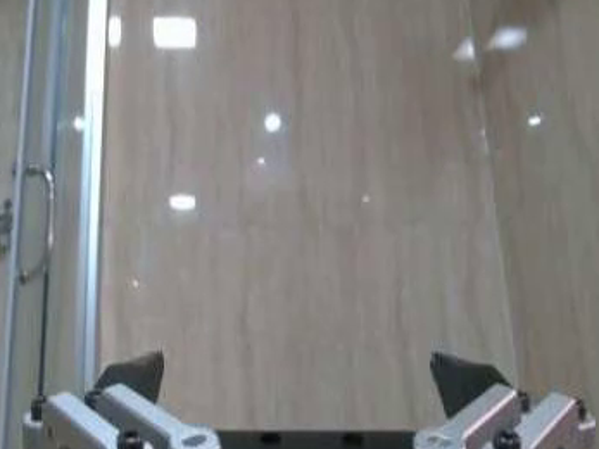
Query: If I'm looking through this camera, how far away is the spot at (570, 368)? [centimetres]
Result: 117.7 cm, roughly.
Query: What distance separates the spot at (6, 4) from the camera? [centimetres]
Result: About 131.0 cm.
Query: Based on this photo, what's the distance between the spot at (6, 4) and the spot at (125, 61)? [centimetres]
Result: Somewhere around 30.9 cm.
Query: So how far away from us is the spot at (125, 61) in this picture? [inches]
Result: That's 52.7 in.
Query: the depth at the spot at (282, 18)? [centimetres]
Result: Maybe 143.7 cm.
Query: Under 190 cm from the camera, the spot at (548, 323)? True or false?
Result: True
